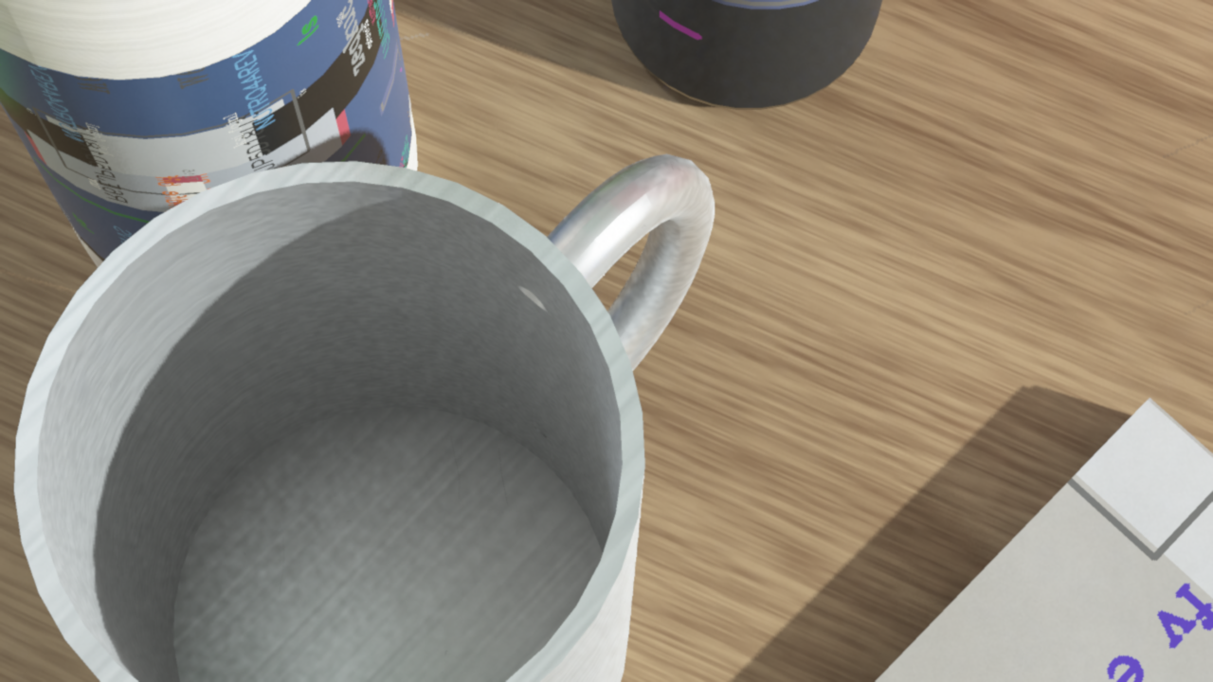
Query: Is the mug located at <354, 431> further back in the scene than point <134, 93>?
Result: yes
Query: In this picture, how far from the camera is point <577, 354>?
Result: about 33.1 centimeters
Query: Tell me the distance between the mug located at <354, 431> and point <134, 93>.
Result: about 10.5 centimeters
